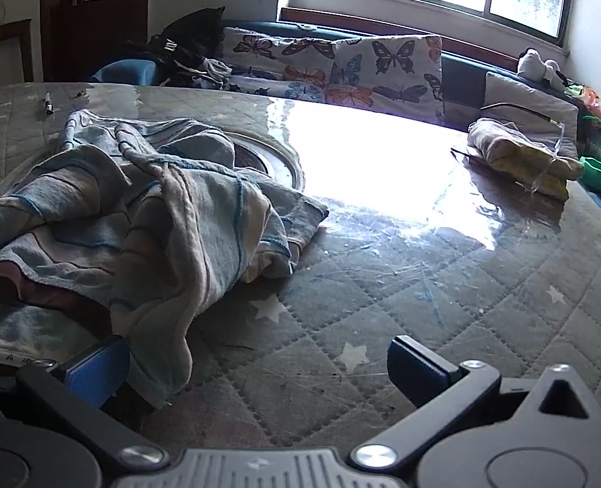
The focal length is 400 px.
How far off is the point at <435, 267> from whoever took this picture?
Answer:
Close to 309 millimeters.
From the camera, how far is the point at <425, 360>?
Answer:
The depth is 111 millimeters.
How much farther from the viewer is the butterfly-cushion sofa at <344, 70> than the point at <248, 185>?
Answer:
Approximately 1586 millimeters.
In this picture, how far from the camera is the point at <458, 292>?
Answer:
About 287 millimeters from the camera.
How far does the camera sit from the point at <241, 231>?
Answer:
Maybe 204 millimeters.
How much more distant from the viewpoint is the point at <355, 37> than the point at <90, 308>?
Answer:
Around 1606 millimeters, I think.
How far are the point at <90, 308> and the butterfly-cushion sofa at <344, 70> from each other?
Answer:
Best guess: 1838 millimeters.
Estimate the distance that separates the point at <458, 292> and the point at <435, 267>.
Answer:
roughly 31 millimeters
